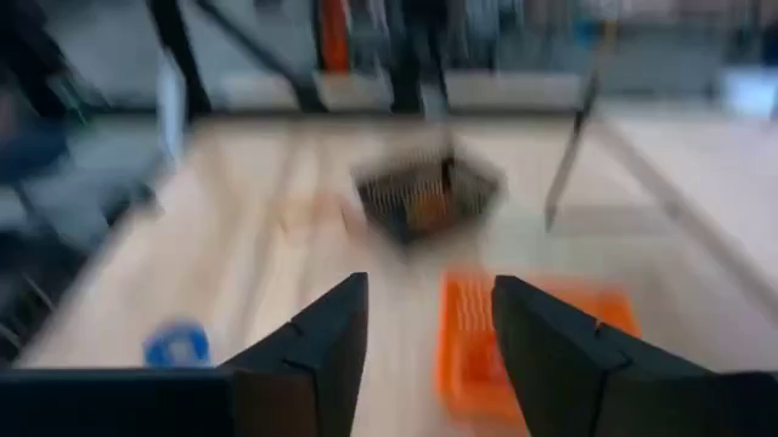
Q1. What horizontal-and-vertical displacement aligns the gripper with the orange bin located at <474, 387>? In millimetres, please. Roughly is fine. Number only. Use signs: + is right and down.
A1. [53, 171]

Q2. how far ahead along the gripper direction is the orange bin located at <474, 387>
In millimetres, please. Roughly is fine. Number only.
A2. 141

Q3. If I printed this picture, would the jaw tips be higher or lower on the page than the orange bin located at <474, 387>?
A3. higher

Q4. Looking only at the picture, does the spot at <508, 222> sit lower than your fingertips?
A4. no

